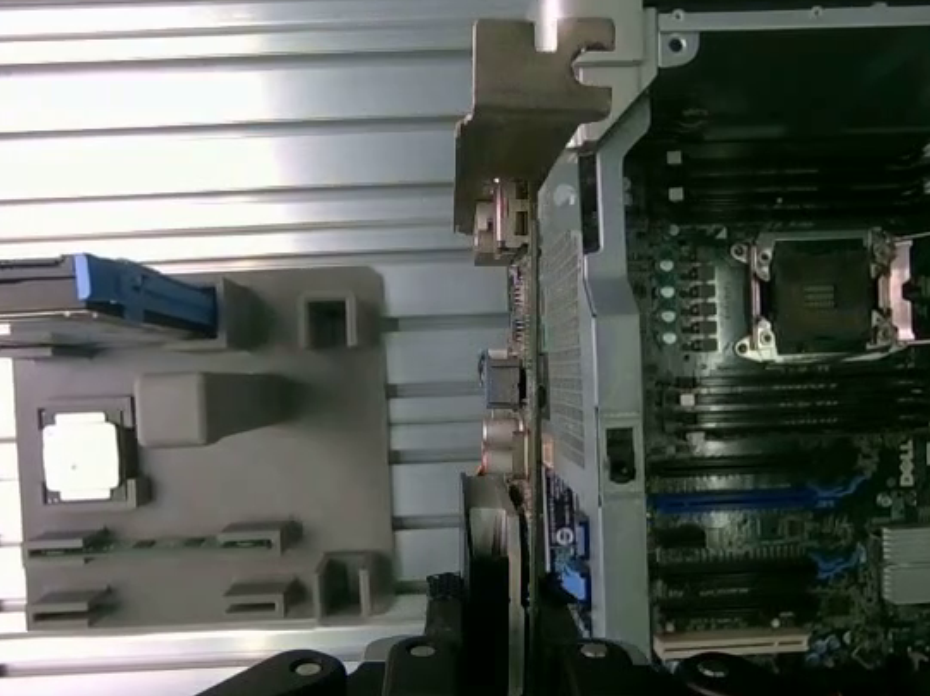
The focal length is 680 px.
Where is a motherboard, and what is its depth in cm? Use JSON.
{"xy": [824, 293], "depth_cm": 38.9}
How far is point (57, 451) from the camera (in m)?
0.38
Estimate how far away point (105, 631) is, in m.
0.41
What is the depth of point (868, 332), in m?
0.39
